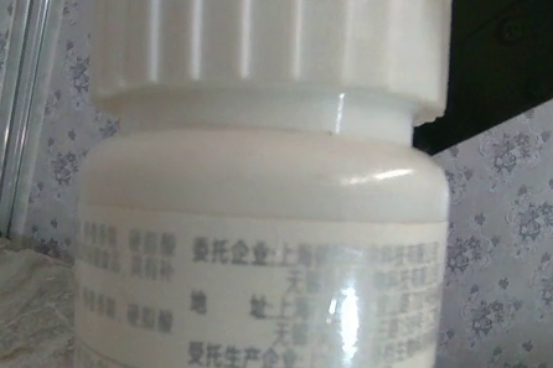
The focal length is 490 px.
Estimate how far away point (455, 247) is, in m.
0.586
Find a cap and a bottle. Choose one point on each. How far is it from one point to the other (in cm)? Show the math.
Cap: at (327, 6), depth ≈ 5.3 cm
Bottle: at (264, 208), depth ≈ 5.1 cm
Difference in the image plane ≈ 2.4 cm
Depth difference = 5.3 - 5.1 = 0.2 cm
Straight-line distance = √(difference in the image plane² + depth difference²) = √(2.4² + 0.2²) = 2.4 cm
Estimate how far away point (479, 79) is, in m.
0.124
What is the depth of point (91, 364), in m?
0.061
